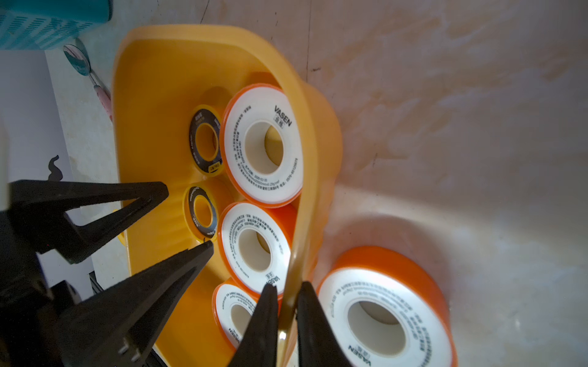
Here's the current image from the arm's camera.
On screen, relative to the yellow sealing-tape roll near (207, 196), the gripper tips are lower.
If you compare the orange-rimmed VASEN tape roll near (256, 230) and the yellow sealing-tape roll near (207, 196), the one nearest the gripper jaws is the orange-rimmed VASEN tape roll.
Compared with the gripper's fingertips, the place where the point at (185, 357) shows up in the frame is lower.
